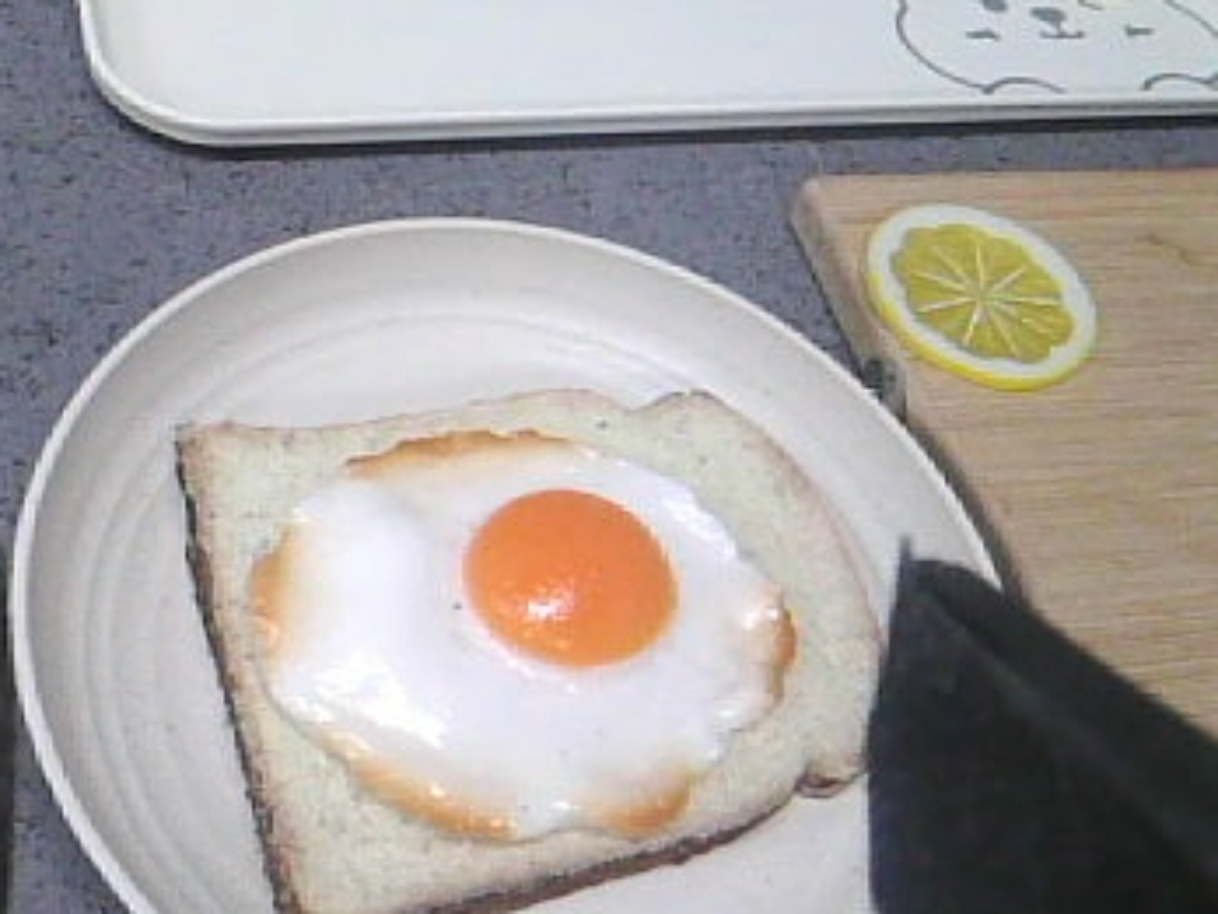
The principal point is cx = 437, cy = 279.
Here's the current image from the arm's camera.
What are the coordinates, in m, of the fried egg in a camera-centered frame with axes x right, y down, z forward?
(0.014, 0.065, 0.328)

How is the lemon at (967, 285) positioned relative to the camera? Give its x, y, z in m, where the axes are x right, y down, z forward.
(0.133, 0.001, 0.432)

